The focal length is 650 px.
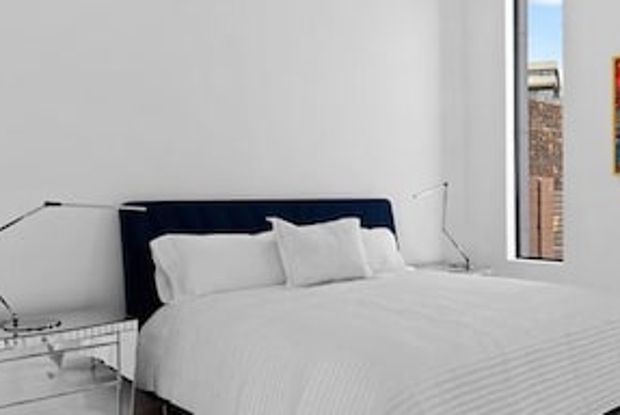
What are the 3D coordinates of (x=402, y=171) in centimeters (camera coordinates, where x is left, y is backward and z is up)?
(-73, -490, 27)

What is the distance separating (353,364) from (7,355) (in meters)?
1.48

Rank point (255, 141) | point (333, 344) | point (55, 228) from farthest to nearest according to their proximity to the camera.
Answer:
1. point (255, 141)
2. point (55, 228)
3. point (333, 344)

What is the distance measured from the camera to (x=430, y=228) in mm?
5095

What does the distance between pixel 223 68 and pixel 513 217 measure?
8.32 feet

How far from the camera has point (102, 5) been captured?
11.6ft

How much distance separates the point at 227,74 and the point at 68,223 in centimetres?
124

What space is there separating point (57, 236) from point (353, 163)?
6.50 feet

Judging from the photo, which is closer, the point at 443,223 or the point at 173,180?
the point at 173,180

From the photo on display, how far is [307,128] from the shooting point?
14.3ft

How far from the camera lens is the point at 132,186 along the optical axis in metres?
3.64

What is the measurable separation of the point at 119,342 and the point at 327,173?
191 cm

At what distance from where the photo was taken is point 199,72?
12.7 ft

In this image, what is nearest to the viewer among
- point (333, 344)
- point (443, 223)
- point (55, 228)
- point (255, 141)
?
point (333, 344)

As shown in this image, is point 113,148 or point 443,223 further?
point 443,223

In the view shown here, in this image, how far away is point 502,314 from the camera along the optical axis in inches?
100

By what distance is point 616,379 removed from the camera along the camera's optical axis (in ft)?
8.28

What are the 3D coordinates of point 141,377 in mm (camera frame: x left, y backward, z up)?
(786, -3303, -824)

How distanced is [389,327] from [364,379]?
1.39 feet

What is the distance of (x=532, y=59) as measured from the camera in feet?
16.2

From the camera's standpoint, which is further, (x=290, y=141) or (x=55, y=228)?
(x=290, y=141)

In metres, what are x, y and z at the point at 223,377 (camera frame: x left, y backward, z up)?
(0.32, -2.65, -0.67)

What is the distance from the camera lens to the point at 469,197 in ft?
17.3
